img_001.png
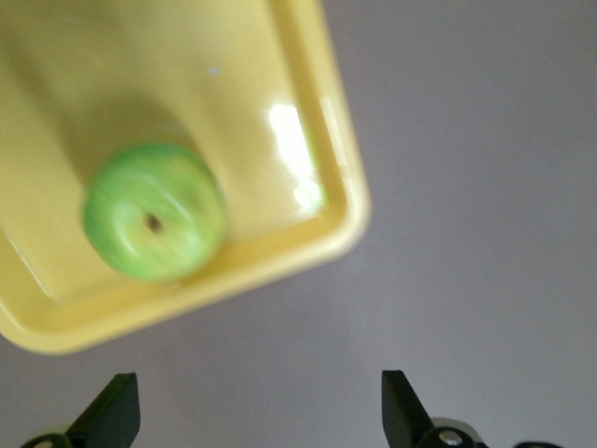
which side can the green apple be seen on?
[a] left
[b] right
a

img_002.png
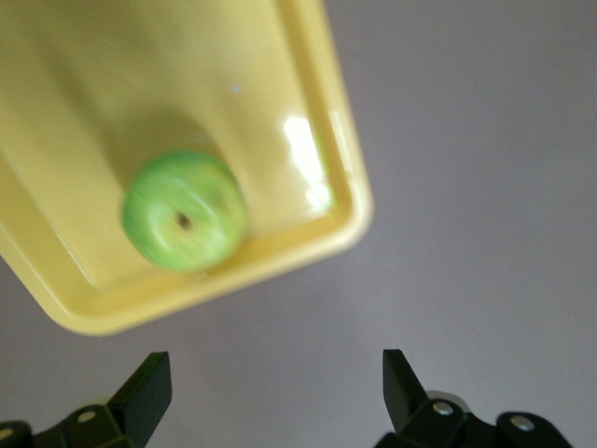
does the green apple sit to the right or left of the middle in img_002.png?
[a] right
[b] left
b

